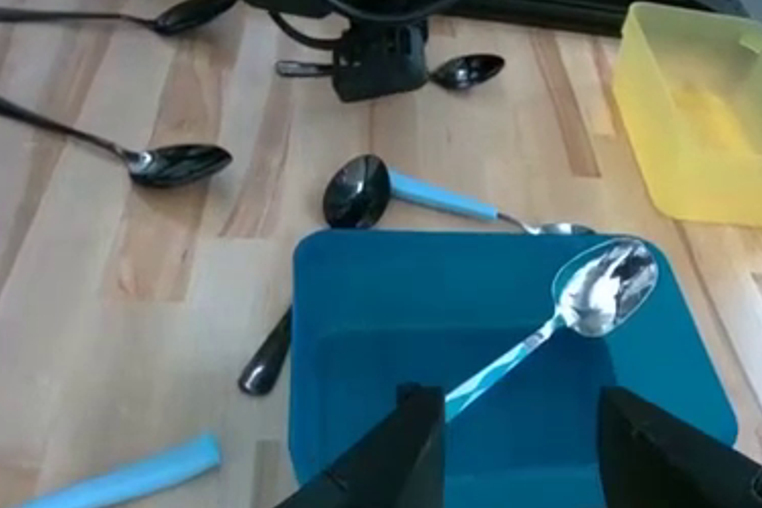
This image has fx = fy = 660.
[request] Pushing the light blue handle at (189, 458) leftward: does that bring it nearer the image centre?
[reply] No
[request] If someone said the camera shows the light blue handle on the gripper's right, would you agree or disagree?
[reply] Disagree
